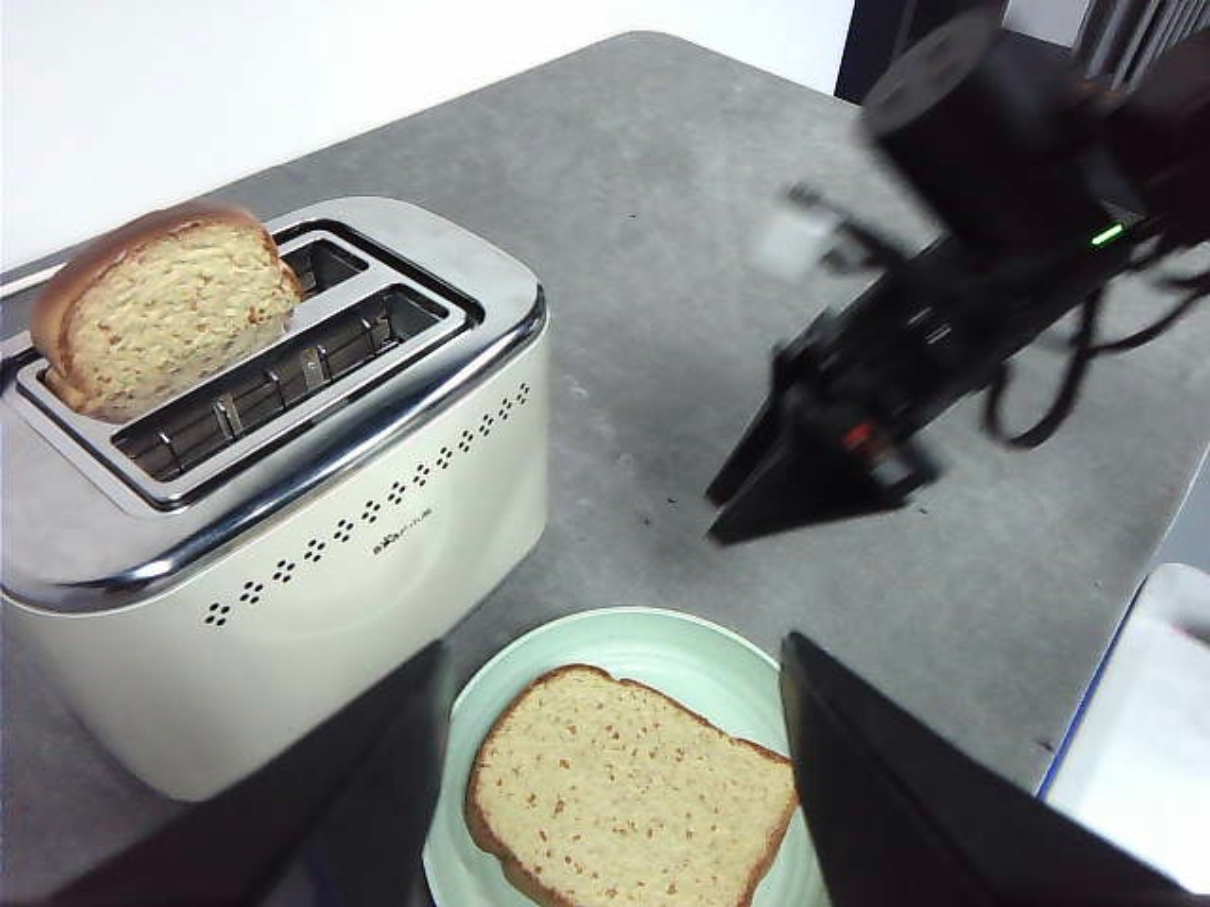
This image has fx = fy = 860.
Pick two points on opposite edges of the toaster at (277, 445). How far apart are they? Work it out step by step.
Physical size ≈ 25.3 cm
Edges: (14, 635), (526, 266)
Apparent size = sqrt((526 - 14)^2 + (635 - 266)^2) = 631 px
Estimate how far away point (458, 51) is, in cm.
94.4
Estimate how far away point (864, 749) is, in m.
0.089
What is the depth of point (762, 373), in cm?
66.2
